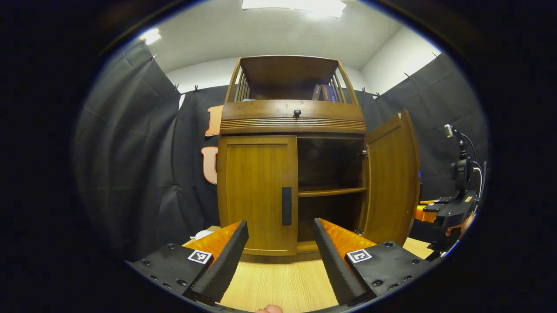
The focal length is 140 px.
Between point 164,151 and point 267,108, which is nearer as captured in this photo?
point 267,108

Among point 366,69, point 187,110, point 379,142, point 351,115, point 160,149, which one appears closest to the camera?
point 379,142

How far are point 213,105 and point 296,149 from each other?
3.243 feet

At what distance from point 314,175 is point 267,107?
535 millimetres

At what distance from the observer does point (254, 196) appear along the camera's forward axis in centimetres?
45.6

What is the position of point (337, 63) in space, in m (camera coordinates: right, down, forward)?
(0.369, -0.674, 0.612)

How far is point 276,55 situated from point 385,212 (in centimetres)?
101.5

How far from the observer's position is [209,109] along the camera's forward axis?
104.5 cm

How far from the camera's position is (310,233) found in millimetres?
613

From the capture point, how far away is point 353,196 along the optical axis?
55.9cm

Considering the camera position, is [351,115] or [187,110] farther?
[187,110]

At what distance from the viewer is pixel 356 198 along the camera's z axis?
53.2 centimetres

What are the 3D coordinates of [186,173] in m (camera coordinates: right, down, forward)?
(-0.753, 0.138, 0.974)

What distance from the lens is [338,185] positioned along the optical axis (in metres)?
0.765

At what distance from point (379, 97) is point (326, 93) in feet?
2.915

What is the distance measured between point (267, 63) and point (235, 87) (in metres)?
0.276

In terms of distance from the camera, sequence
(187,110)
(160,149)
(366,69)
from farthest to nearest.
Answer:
1. (366,69)
2. (187,110)
3. (160,149)

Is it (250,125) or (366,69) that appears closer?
(250,125)

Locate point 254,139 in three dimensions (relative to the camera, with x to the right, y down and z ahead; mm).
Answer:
(-82, -77, 481)

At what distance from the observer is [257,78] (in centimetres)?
80.9

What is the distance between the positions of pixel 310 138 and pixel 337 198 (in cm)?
50.2

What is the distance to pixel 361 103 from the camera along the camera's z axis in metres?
1.059

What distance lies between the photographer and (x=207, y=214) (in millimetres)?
964
